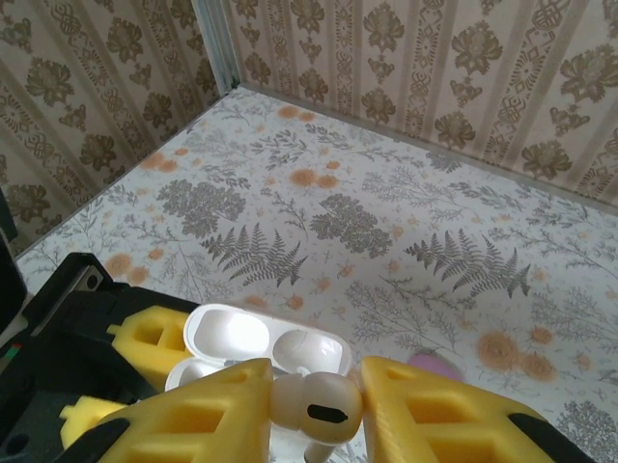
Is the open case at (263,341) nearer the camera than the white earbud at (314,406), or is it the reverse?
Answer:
The white earbud.
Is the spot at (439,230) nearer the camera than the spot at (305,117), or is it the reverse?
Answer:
The spot at (439,230).
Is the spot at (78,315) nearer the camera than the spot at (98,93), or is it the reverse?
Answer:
The spot at (78,315).
